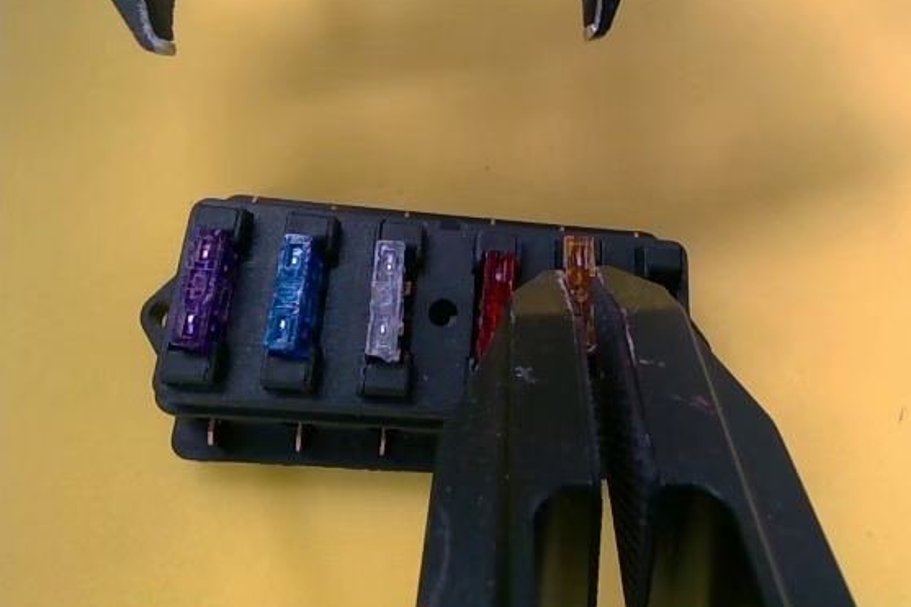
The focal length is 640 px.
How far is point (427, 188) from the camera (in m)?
0.149
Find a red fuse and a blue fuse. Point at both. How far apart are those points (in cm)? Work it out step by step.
Red fuse: at (501, 262), depth ≈ 12.3 cm
Blue fuse: at (298, 278), depth ≈ 11.5 cm
Offset across the image ≈ 3.6 cm
Depth offset = 12.3 − 11.5 = 0.8 cm
Total distance = √(offset across the image² + depth offset²) = √(3.6² + 0.8²) = 3.7 cm
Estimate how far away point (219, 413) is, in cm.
11.2
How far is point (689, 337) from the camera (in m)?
0.073
